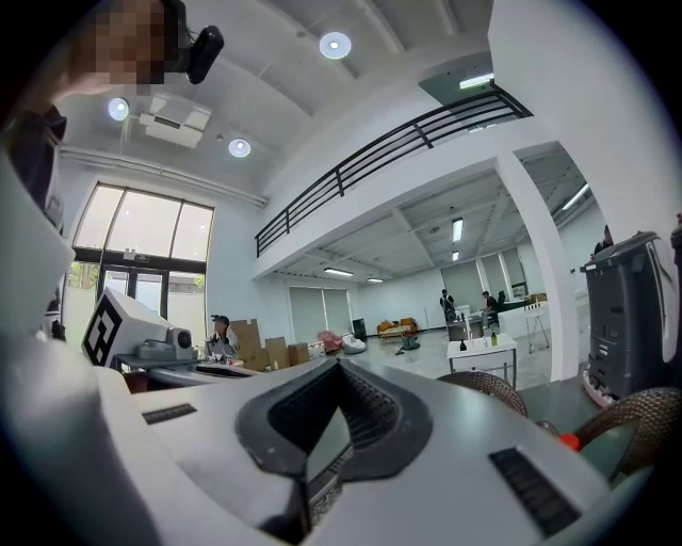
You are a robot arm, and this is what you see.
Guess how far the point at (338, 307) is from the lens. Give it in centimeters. Approx. 622.0 centimeters.
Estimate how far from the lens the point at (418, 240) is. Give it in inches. Approx. 124.7 inches.
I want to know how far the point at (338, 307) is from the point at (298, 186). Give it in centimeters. Approx. 444.7 centimeters.
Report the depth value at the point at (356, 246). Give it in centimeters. Approx. 353.7 centimeters.
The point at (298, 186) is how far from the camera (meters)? Approx. 3.234 meters.
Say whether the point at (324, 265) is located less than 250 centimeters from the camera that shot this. No.
